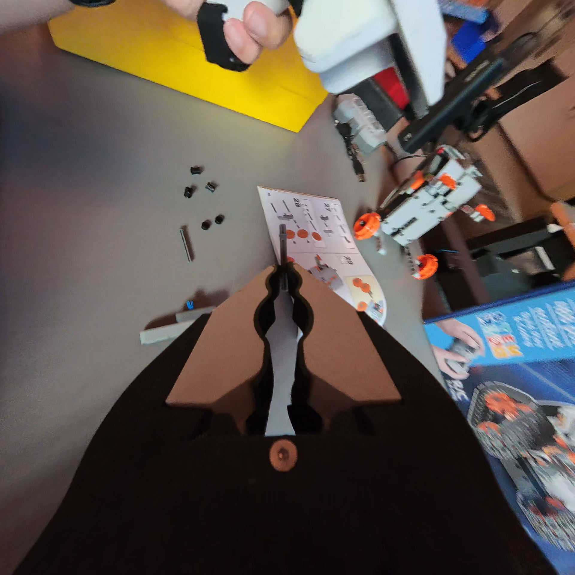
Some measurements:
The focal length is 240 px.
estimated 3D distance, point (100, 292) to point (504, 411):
39.8 centimeters
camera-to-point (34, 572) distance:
4.0 centimeters
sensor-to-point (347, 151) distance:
40.7 centimeters
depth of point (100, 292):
16.9 centimeters
